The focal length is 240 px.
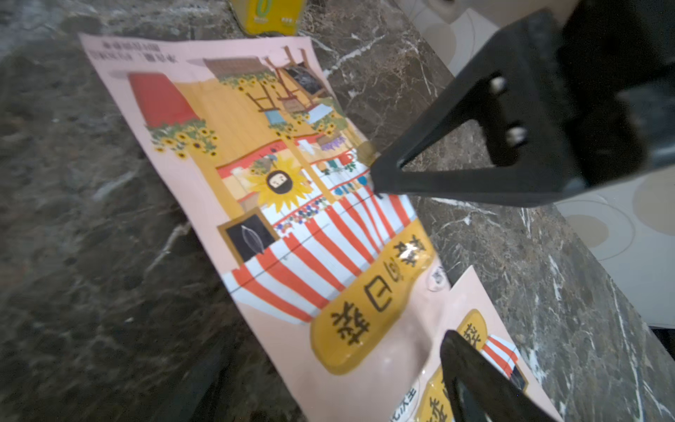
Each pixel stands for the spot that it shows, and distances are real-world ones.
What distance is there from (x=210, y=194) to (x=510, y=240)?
0.25 metres

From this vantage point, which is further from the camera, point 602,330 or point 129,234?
point 602,330

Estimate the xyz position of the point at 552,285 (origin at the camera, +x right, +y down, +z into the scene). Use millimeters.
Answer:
(212, 69, 230)

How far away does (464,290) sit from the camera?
0.16m

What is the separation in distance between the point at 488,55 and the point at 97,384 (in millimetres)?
185

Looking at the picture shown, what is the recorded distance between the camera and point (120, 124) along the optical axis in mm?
110

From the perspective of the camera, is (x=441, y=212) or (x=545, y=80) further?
(x=441, y=212)

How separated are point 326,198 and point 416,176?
1.80 inches

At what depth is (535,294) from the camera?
212 millimetres

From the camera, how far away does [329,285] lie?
0.12m

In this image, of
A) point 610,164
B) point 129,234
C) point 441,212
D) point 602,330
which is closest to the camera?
point 610,164

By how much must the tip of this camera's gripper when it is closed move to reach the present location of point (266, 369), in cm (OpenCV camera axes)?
(-3.0, 1.4, 0.8)

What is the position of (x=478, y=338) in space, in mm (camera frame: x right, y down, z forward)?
(95, 80, 157)

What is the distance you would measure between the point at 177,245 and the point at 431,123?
127 mm

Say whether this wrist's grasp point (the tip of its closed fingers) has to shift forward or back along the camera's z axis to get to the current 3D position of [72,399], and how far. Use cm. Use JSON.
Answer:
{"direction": "back", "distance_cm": 1.8}

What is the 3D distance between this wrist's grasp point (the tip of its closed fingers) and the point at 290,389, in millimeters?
32

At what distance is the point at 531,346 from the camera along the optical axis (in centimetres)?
18.6

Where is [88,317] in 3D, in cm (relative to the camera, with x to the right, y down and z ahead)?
(-8.8, 3.6, 8.5)

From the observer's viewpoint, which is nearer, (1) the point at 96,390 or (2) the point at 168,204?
(1) the point at 96,390

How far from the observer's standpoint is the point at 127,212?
0.10m

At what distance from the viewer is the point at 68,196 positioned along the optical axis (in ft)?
0.31

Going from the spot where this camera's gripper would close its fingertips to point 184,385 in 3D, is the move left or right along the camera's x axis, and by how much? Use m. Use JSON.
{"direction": "left", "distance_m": 0.043}

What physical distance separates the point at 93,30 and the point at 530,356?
338 mm

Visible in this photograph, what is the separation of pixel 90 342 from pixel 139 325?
13 millimetres

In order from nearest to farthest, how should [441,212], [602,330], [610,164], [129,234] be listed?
[610,164], [129,234], [441,212], [602,330]

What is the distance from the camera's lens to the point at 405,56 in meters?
0.26

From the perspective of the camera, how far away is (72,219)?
9.2cm
